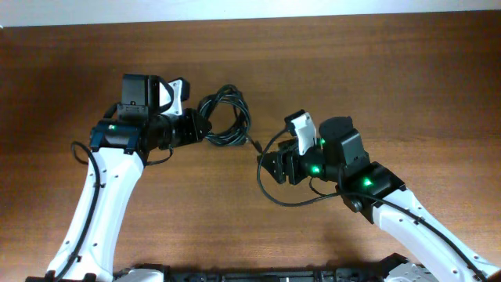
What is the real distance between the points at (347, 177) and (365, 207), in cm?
5.9
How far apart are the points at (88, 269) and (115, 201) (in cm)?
8.9
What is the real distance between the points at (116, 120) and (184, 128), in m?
0.157
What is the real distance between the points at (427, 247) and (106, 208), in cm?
42.3
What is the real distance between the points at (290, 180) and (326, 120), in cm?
14.0
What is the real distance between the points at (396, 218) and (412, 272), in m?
0.197
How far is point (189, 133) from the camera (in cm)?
66.9
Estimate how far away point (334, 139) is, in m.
0.581
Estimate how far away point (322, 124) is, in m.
0.613
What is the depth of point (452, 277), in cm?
44.4
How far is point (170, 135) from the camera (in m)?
0.639
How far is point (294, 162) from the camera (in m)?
0.669
